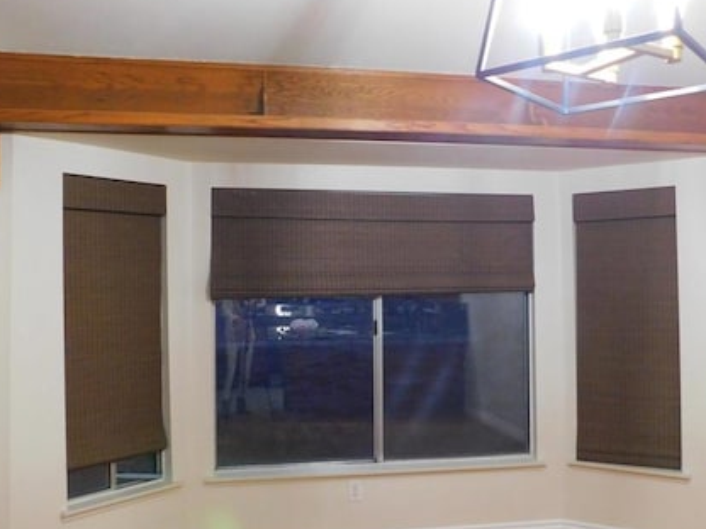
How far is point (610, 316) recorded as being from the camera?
365 cm

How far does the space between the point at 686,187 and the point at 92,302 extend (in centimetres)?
321

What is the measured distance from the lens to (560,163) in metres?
3.64

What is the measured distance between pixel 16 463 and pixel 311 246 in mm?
1771

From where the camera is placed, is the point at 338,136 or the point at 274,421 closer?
the point at 338,136

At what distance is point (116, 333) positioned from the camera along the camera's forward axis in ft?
10.7

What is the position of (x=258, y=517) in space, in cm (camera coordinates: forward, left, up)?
(357, 53, -143)

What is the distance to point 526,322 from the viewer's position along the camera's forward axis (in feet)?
12.8

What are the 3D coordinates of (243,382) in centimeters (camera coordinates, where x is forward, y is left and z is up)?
(375, 64, -69)

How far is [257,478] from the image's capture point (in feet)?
11.7

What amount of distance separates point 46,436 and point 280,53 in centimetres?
208

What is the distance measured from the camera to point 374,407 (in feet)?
12.4

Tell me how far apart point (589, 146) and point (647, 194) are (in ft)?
2.53

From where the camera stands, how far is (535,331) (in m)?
3.84

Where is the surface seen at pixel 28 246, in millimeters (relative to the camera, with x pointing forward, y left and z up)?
(2964, 1479, 80)

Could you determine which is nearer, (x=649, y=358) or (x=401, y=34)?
(x=401, y=34)

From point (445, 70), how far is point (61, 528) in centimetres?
287

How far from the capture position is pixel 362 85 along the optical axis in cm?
311

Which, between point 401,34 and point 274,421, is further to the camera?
point 274,421

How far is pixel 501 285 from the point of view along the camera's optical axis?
3.78 metres

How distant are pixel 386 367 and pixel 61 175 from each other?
2.04 m
